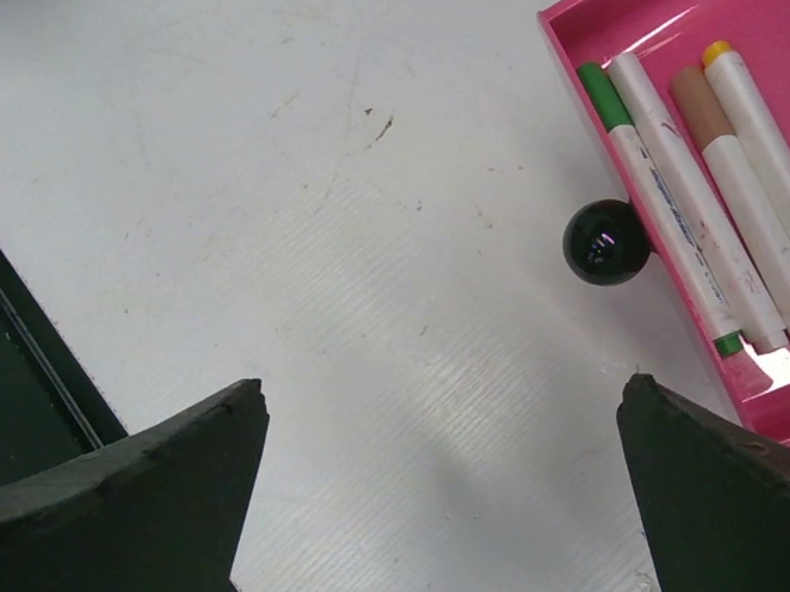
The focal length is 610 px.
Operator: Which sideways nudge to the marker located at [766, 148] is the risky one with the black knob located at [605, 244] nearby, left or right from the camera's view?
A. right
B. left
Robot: B.
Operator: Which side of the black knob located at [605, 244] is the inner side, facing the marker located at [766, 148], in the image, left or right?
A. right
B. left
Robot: A.
